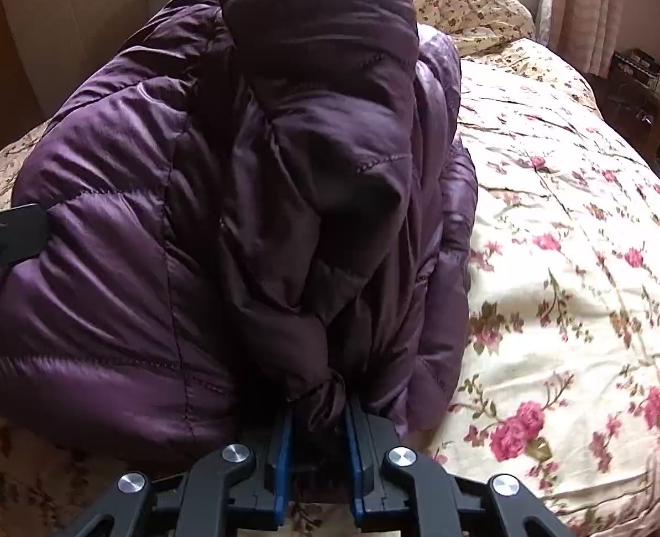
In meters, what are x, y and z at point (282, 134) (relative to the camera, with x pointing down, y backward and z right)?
(-0.033, -0.079, -0.011)

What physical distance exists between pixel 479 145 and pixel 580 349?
19.5 centimetres

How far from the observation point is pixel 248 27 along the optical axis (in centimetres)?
8.3

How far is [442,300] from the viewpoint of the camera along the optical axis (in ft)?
0.399

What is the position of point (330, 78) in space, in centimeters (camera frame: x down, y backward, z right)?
(-5.2, -8.3, 0.1)

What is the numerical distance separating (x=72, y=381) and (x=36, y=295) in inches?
1.18

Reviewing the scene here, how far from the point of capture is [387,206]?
79 millimetres

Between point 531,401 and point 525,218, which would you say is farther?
point 525,218

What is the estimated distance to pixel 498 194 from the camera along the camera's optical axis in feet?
0.714

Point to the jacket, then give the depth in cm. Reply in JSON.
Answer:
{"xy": [141, 250], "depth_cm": 8.7}

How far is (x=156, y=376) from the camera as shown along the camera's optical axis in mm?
85

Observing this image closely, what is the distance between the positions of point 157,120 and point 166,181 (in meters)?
0.025

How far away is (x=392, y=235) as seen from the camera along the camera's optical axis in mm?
83

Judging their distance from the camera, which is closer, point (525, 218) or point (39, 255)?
point (39, 255)

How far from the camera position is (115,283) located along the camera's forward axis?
0.084m

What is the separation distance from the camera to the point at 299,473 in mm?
92

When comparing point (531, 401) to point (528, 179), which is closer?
point (531, 401)

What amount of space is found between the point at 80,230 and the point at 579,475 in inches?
8.45
